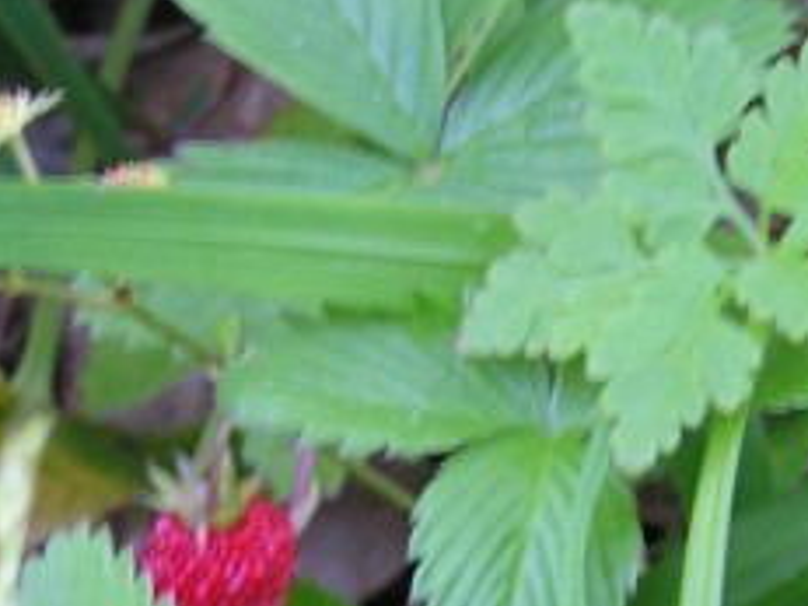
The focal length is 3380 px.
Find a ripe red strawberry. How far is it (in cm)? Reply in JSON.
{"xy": [225, 565], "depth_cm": 27.1}
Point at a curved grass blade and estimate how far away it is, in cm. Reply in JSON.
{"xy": [103, 232], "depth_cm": 27.0}
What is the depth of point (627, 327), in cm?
26.4
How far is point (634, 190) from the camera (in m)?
0.269
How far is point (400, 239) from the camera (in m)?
0.276
